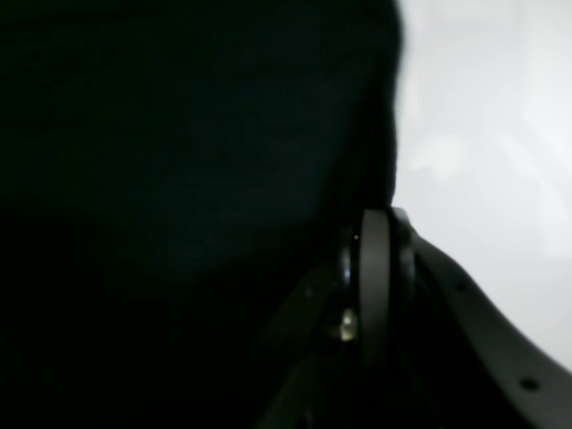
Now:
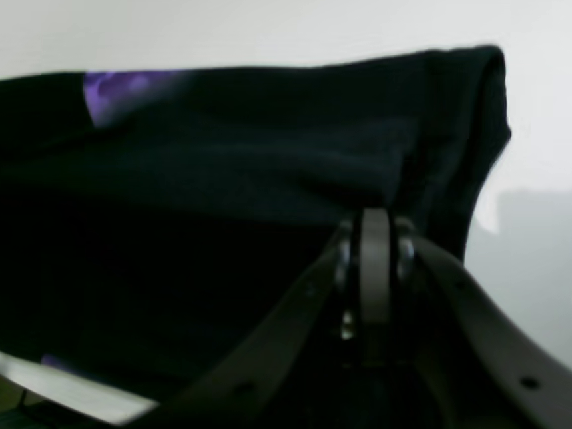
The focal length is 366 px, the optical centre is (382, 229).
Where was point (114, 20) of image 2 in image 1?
out of view
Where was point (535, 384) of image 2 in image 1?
on the gripper
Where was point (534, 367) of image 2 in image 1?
on the gripper
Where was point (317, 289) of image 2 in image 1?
on the gripper
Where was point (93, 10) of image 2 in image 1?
out of view
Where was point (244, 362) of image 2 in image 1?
on the gripper
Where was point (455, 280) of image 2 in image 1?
on the gripper
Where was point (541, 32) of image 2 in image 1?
out of view
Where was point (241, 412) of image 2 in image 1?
on the gripper
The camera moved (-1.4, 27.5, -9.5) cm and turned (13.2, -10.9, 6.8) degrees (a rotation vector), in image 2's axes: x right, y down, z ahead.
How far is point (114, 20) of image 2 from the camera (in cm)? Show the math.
Match in image 1: out of view, so can't triangulate
Depth by eye ≈ 24.5 cm
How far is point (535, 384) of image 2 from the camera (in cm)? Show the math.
Match in image 1: it moves with the camera, so can't triangulate
Depth by eye ≈ 5.6 cm
